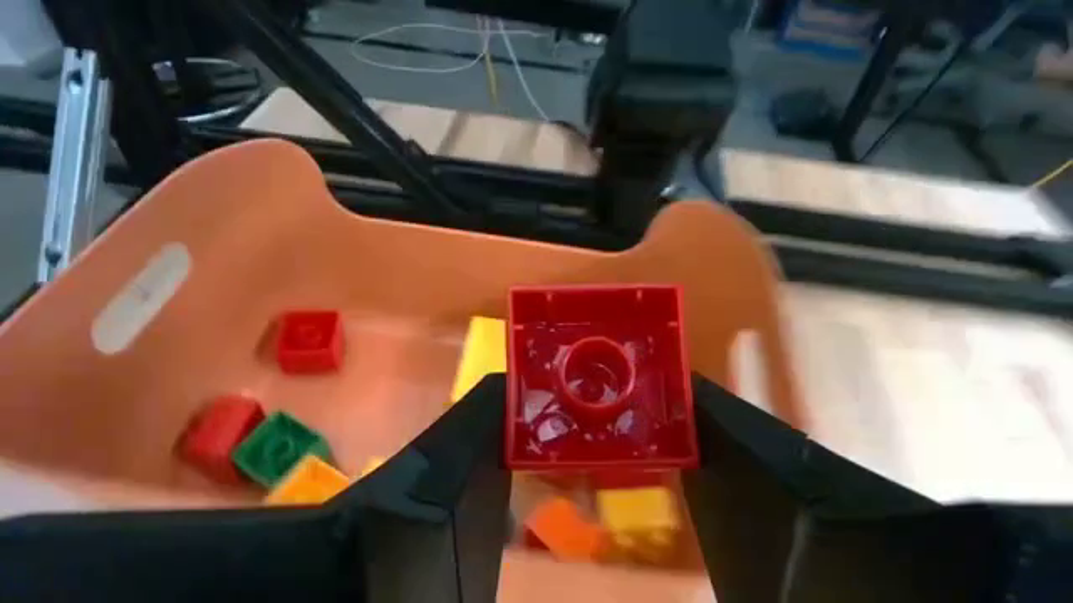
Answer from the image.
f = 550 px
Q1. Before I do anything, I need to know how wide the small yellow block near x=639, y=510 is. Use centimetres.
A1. 3.3 cm.

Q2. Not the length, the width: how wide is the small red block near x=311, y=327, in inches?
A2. 1.5 in.

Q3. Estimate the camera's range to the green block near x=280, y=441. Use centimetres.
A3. 26.3 cm.

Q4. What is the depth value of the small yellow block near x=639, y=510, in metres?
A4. 0.242 m.

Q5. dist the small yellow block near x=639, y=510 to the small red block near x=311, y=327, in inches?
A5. 8.2 in.

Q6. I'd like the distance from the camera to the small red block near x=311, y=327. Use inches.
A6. 12.5 in.

